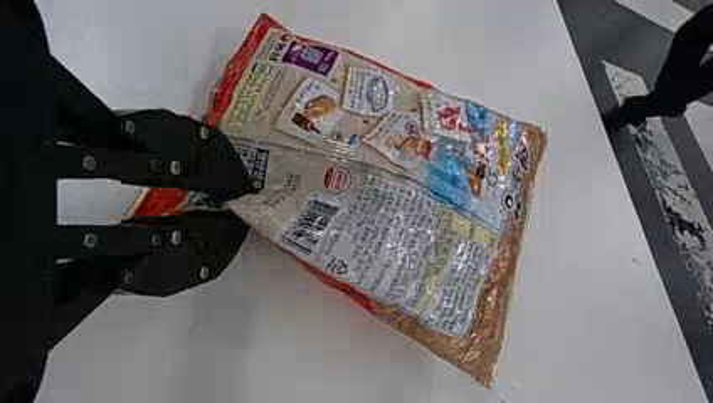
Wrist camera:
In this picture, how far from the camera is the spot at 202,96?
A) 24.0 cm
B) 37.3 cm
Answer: A
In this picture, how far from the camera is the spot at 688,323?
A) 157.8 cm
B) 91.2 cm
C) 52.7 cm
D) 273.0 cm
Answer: A
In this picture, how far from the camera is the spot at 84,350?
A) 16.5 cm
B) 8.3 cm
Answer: A
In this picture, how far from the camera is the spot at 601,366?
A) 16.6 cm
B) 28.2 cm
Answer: B
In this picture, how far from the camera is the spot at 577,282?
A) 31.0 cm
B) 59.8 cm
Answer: A
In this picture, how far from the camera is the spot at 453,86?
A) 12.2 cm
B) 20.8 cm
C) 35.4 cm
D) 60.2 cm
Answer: C
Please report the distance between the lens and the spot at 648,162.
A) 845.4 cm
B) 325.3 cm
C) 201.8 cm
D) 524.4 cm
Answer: C
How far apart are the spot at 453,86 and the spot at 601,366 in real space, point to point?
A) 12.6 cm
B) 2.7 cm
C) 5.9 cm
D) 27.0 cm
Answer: D
